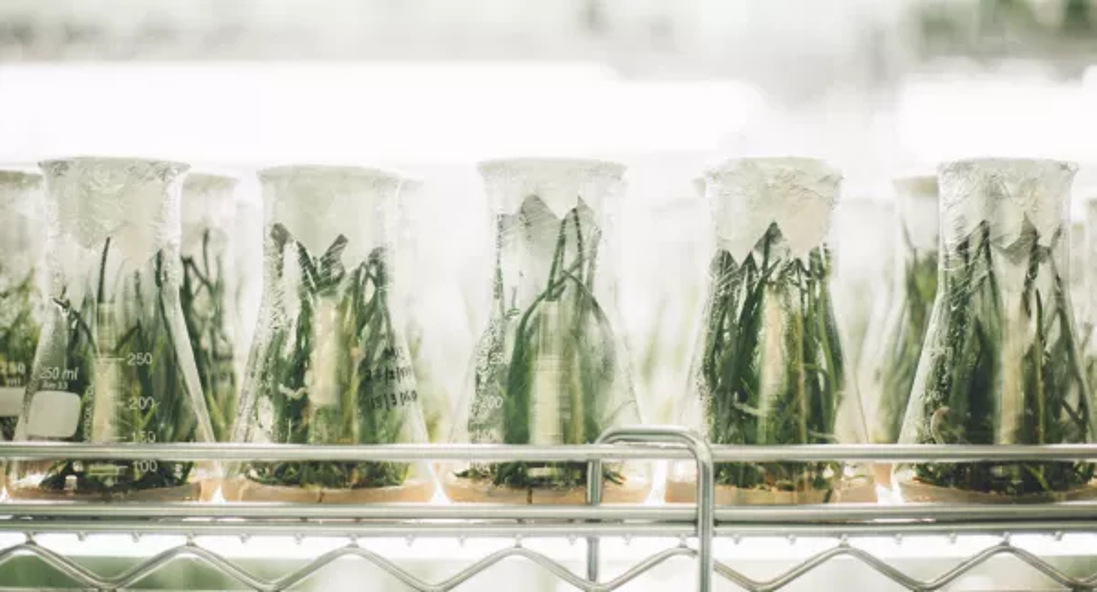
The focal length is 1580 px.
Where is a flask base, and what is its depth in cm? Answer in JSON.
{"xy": [326, 496], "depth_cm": 62.5}
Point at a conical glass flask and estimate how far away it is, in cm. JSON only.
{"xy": [549, 338], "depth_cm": 64.6}
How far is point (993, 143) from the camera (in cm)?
82.4
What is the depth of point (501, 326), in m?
0.653
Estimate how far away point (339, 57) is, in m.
0.816
